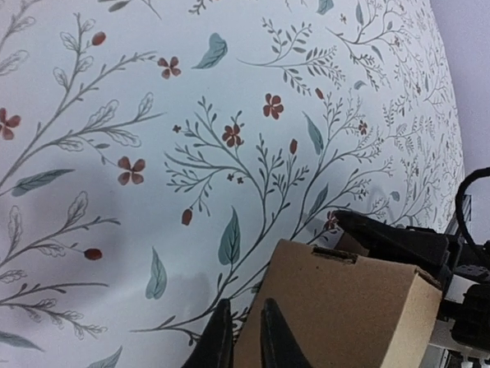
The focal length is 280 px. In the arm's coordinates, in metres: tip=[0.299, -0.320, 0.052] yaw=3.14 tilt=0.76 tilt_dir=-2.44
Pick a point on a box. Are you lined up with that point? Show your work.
Box: at (358, 312)
Spot straight below the gripper: (187, 271)
Gap right in the image ≈ 0.051 m
Gap up in the image ≈ -0.013 m
Image right, in the arm's axes = (cos(yaw), sin(yaw)) = (cos(3.14), sin(3.14)) = (-1.000, 0.002)
Image up, in the arm's axes = (-sin(yaw), cos(yaw)) = (-0.002, -1.000)
Move = gap right × image right + gap up × image up = 0.051 × (-1.000, 0.002) + (-0.013) × (-0.002, -1.000) = (-0.051, 0.013) m
Target = tip + move = (0.299, -0.320) + (-0.051, 0.013) = (0.248, -0.307) m
Length of the move = √((-0.051)² + 0.013²) = 0.053 m
Lined up (within 0.02 m)? 0.053 ≥ 0.02, so no
